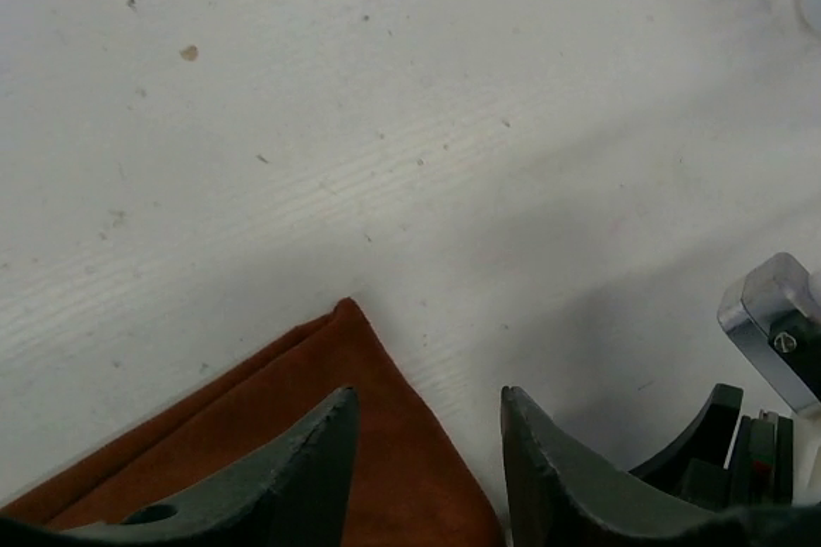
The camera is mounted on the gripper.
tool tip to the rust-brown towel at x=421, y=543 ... 5.2 inches
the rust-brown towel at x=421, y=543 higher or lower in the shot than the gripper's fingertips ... lower
